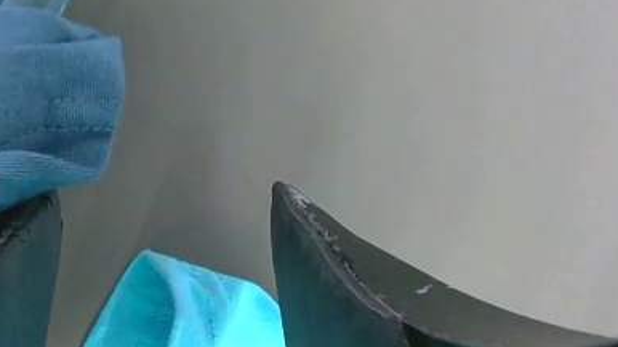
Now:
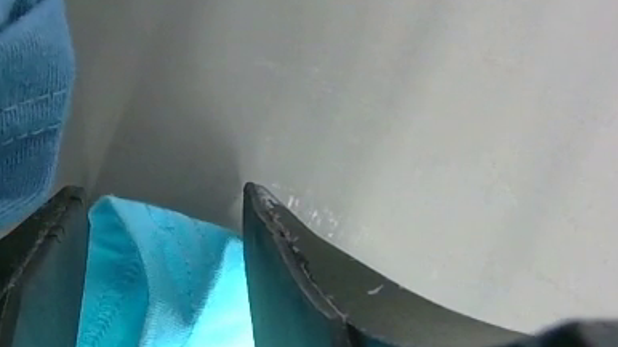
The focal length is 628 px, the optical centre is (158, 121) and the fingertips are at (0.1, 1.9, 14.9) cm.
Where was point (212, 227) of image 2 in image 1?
[233, 280]
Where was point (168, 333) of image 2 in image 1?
out of view
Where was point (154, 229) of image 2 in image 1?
[182, 275]
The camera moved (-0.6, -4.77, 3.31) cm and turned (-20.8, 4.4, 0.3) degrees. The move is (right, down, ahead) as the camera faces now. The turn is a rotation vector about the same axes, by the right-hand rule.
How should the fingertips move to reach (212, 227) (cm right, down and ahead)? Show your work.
Match in image 1: (233, 280)
Lens distortion: small
Corrected for the turn = (233, 280) rotated by (20.8, -4.4, -0.3) degrees = (183, 48)
Shift in y = 48 − 227 = -179 px
Pixels from centre = 48 − 121 = -73 px
Depth = (focal length × move down − pixels from centre × move ahead) / shift = (628 × (-4.77) − (-73) × 3.31) / (-179) = (-2995.56 − (-241.63)) / (-179) = -2753.93 / (-179) = 15.4 cm
Right of the camera = (x − centre x) × depth / focal length = (212 − 158) × 15.4 / 628 = 1.3 cm
Down from the camera = (y − centre y) × depth / focal length = (227 − 121) × 15.4 / 628 = 2.6 cm
Offset = (right, down, depth) − fingertips = (1.3, 2.6, 15.4) − (0.1, 1.9, 14.9) = (1.2, 0.7, 0.5) cm
Between the fingers? yes
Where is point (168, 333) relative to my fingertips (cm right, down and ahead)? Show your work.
Match in image 1: out of view, so can't triangulate
Depth by eye ≈ 13.5 cm
Right of the camera = (x − centre x) × depth / focal length = (168 − 158) × 13.5 / 628 = 0.2 cm
Down from the camera = (y − centre y) × depth / focal length = (333 − 121) × 13.5 / 628 = 4.6 cm
Offset = (right, down, depth) − fingertips = (0.2, 4.6, 13.5) − (0.1, 1.9, 14.9) = (0.1, 2.7, -1.4) cm
Between the fingers? maybe
